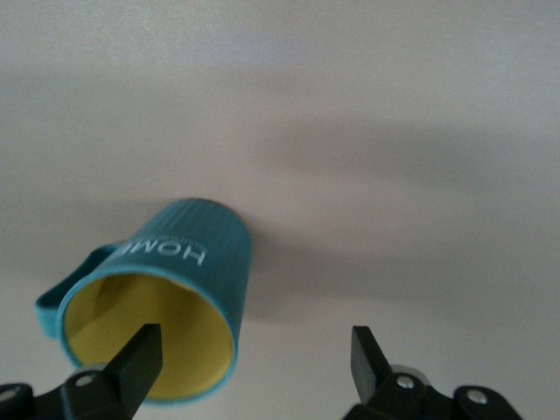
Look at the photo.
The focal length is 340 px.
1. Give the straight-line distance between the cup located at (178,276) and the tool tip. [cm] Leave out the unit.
5.0
